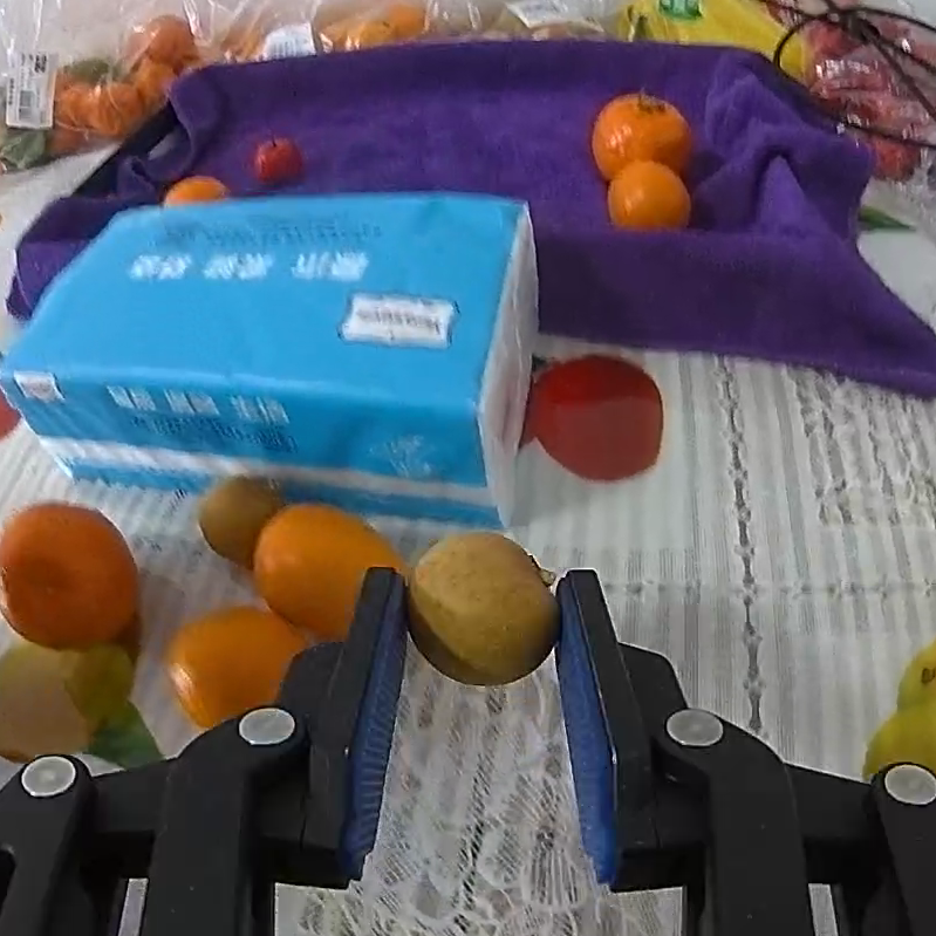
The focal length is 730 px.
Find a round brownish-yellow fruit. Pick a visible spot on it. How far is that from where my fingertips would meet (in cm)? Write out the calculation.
Where the fingertips would meet: at (483, 608), depth ~ 12.9 cm
Round brownish-yellow fruit: at (485, 608), depth ~ 10.9 cm
Ahead = object depth - fingertip depth = 10.9 - 12.9 = -2.0 cm
Right of the fingertips ~ 0.0 cm
Down from the fingertips ~ -0.6 cm
Total distance = sqrt(ahead**2 + right**2 + down**2) = sqrt((-2.0)**2 + 0.0**2 + (-0.6)**2) = 2.1 cm
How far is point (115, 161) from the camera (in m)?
0.34
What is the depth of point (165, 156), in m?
0.37
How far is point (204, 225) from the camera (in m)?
0.21
